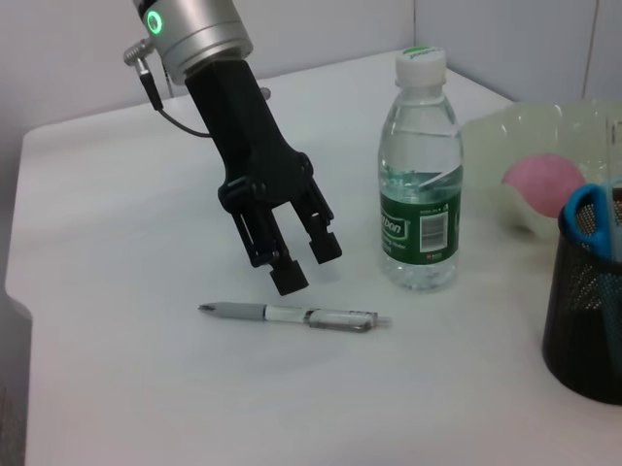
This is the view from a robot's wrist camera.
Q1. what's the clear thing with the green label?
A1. a water bottle

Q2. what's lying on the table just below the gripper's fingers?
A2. a pen

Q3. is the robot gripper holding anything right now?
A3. no, it's empty

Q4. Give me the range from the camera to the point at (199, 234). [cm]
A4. 55.9 centimeters

